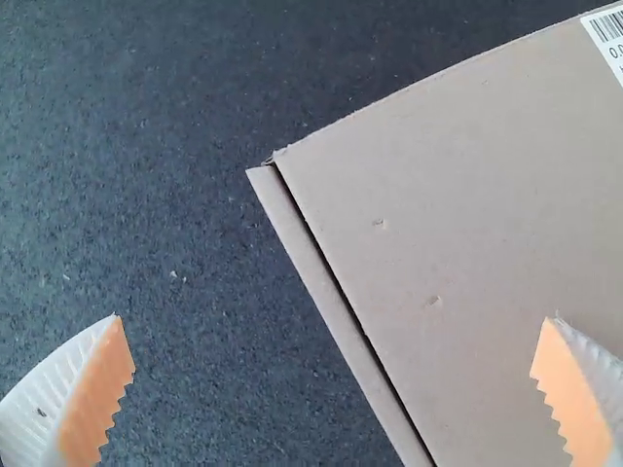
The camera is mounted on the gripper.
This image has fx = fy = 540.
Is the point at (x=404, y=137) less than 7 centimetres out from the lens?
no
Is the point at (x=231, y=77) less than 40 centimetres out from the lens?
yes
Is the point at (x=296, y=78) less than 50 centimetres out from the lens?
yes
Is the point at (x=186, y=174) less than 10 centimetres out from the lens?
no
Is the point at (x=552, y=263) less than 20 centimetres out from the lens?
yes
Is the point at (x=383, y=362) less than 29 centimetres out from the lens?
yes
